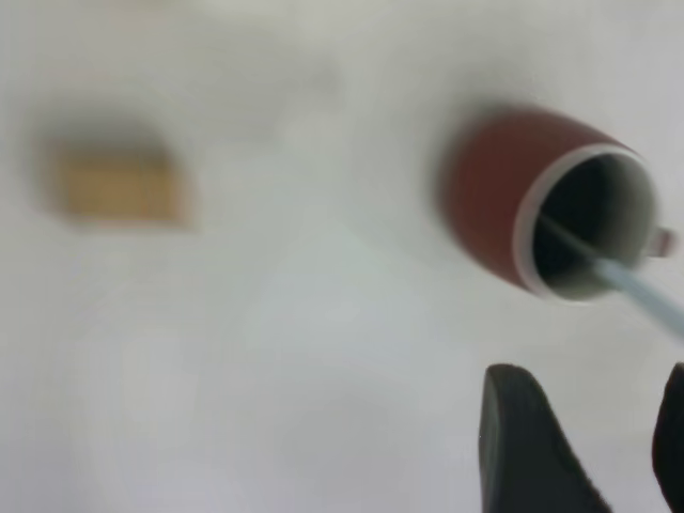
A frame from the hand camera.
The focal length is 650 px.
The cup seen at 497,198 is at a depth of 33 centimetres.
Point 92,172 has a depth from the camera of 29 centimetres.
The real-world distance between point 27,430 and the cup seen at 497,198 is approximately 29 centimetres.
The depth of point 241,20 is 31 centimetres.
